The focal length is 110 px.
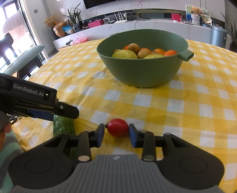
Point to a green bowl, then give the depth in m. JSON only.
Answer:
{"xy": [141, 71], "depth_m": 0.164}

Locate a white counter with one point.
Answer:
[133,28]

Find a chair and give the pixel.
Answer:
(22, 58)

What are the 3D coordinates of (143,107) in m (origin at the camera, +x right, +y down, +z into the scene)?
(0.046, 0.014, 0.189)

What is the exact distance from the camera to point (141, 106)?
0.624ft

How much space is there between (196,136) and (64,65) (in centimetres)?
46.5

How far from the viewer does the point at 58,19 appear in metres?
1.71

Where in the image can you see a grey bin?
(217, 35)

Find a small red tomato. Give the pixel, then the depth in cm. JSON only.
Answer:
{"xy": [117, 127], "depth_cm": 13.3}

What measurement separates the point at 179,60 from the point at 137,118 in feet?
0.38

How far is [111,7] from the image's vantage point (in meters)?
1.37

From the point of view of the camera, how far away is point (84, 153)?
0.06 m

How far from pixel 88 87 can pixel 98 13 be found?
197.9 cm

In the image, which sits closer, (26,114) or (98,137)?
(98,137)

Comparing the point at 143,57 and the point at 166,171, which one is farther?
the point at 143,57

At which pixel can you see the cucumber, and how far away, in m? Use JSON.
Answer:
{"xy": [63, 126], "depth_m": 0.139}

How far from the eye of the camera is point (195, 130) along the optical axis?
0.14m

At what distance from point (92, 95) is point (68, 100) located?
63mm

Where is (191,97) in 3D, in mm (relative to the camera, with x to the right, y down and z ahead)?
(142, -5, 177)

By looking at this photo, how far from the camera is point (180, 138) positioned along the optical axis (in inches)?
3.05

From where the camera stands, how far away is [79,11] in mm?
1533

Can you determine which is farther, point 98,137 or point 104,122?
point 104,122

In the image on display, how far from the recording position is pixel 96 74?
28.4 centimetres
